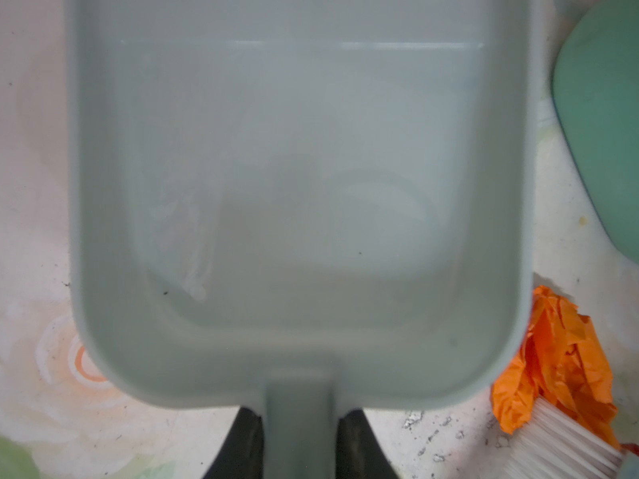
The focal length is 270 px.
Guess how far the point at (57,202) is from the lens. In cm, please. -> 12.6 centimetres.
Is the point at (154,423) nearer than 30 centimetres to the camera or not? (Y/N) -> Y.
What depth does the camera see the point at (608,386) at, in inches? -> 7.3 inches.
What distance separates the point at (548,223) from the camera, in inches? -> 7.6 inches.
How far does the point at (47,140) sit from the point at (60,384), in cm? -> 11.6 centimetres.
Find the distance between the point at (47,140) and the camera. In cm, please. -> 12.3 centimetres.
